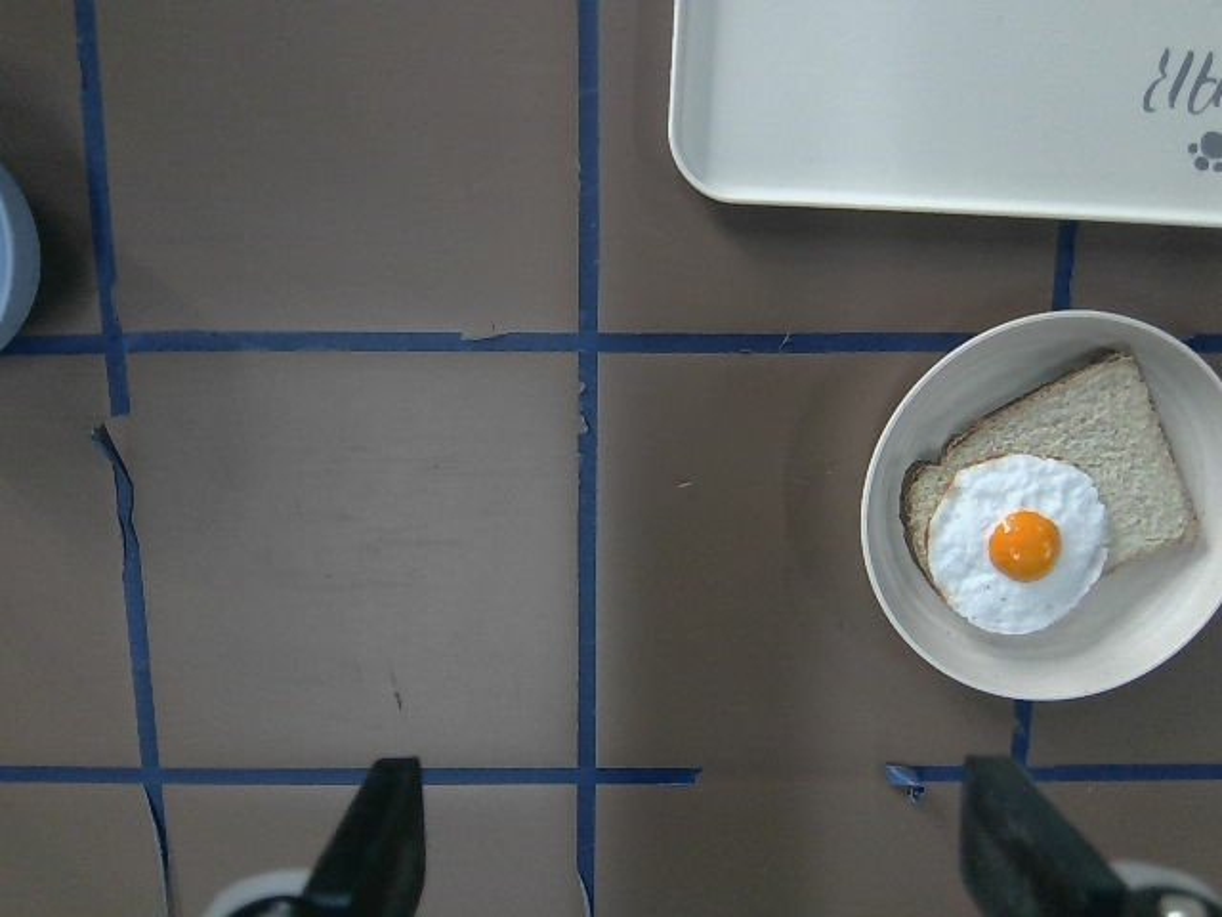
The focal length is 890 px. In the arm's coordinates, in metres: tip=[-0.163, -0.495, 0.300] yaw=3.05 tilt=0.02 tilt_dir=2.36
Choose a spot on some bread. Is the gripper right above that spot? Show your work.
Bread: pixel (1093, 419)
Going straight down, the gripper lands at: (634, 497)
Gap right in the picture ≈ 0.230 m
Gap up in the picture ≈ 0.037 m
Picture right, in the arm's axes = (cos(yaw), sin(yaw)) = (cos(3.05), sin(3.05)) = (-0.996, 0.091)
Picture up, in the arm's axes = (-sin(yaw), cos(yaw)) = (-0.091, -0.996)
Move = gap right × picture right + gap up × picture up = 0.230 × (-0.996, 0.091) + 0.037 × (-0.091, -0.996) = (-0.232, -0.016) m
New position = tip + move = (-0.163, -0.495) + (-0.232, -0.016) = (-0.395, -0.511) m
Length of the move = √((-0.232)² + (-0.016)²) = 0.233 m
Lined up (within 0.02 m)? 0.233 ≥ 0.02, so no
